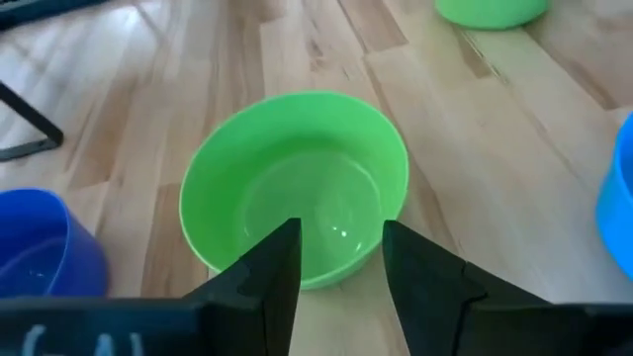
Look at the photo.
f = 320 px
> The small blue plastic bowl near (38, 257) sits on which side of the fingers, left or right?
left
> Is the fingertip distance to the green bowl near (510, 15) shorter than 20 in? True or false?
true
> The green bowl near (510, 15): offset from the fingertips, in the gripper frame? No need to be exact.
right by 5 in, up by 4 in and forward by 7 in
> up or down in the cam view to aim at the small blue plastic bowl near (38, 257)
down
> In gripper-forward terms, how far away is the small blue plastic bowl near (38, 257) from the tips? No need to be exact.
3 in
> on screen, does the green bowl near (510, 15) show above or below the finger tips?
above
